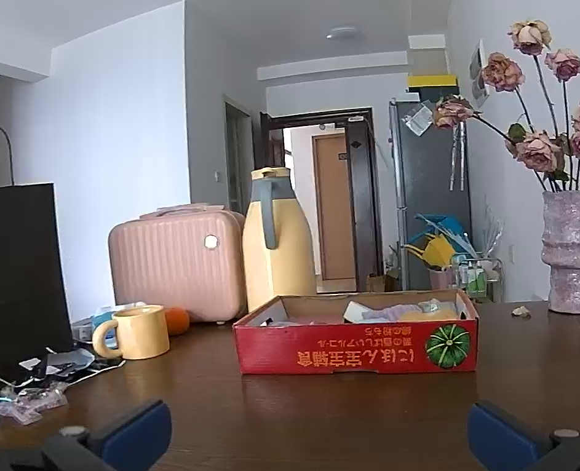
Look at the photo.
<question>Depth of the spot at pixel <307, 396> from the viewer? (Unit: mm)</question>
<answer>528 mm</answer>
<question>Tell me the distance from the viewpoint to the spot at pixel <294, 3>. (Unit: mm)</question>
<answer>3427 mm</answer>
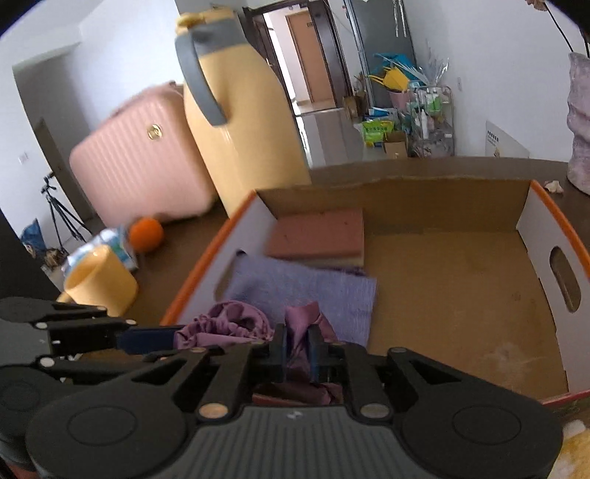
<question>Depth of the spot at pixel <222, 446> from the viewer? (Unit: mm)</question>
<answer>47 mm</answer>
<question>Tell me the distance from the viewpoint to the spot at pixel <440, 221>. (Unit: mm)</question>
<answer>276 mm</answer>
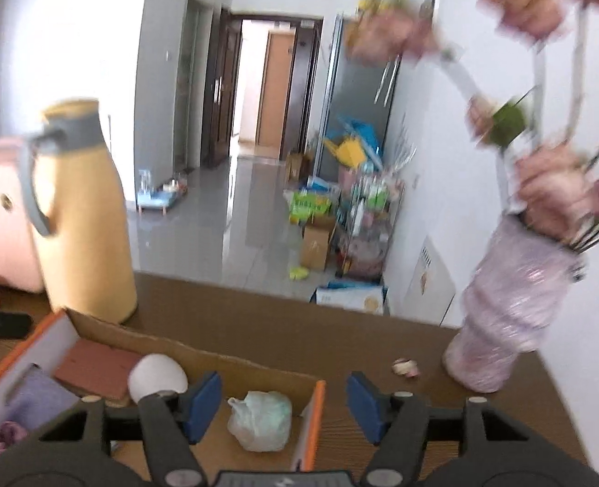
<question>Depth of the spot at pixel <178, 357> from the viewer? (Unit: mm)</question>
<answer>347 mm</answer>
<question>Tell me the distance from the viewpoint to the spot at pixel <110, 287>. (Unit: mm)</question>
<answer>409 mm</answer>
